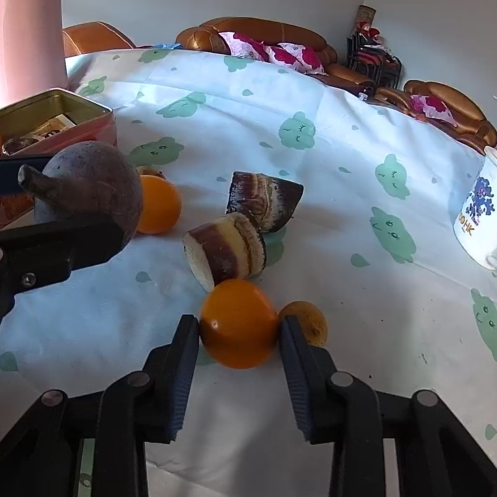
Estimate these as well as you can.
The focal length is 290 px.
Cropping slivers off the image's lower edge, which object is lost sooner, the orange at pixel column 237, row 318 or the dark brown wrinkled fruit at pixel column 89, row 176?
The orange.
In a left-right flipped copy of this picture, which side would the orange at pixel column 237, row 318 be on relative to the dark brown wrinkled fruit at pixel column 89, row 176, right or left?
Left.
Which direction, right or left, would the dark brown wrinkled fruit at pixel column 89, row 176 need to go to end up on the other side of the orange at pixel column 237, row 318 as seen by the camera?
Right.
